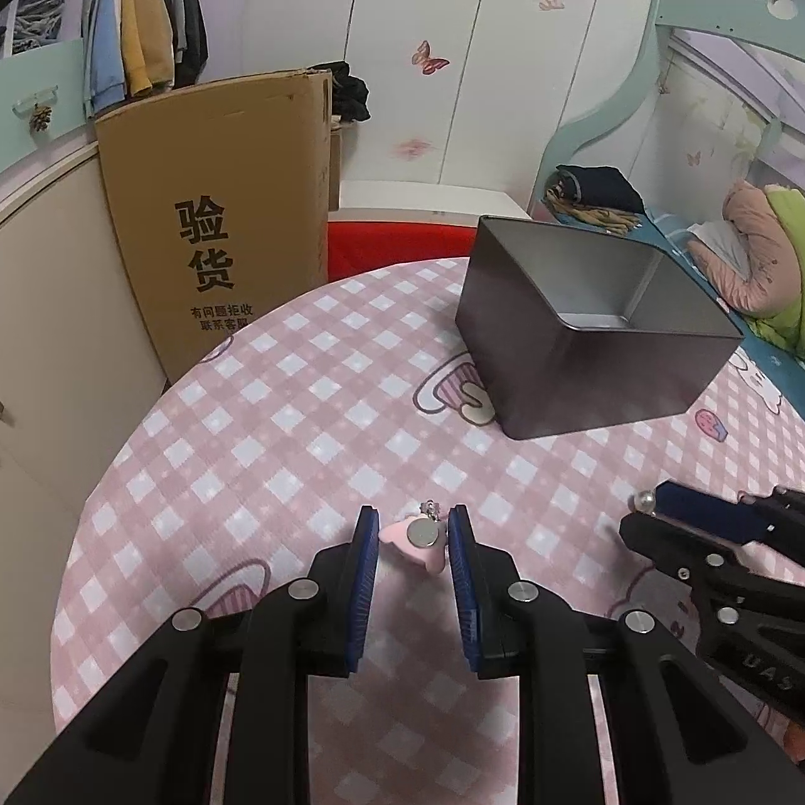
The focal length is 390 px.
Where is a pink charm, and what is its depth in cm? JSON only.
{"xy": [420, 539], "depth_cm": 12.5}
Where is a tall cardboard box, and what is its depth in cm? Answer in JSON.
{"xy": [218, 171], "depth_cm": 52.7}
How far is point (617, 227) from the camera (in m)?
1.15
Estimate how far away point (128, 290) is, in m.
0.68
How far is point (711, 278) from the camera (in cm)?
108.4
